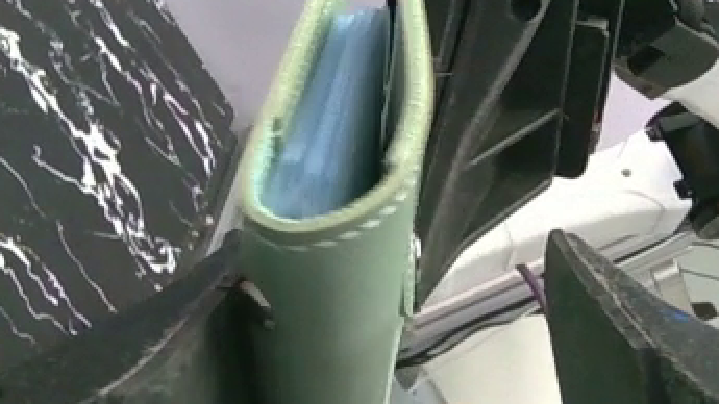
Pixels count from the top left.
Judging by eye, the green cover located at (334,275) is 4.0 in from the camera.
Measured left/right from the fingertips, the green cover located at (334,275) sits 0.4 in to the left.
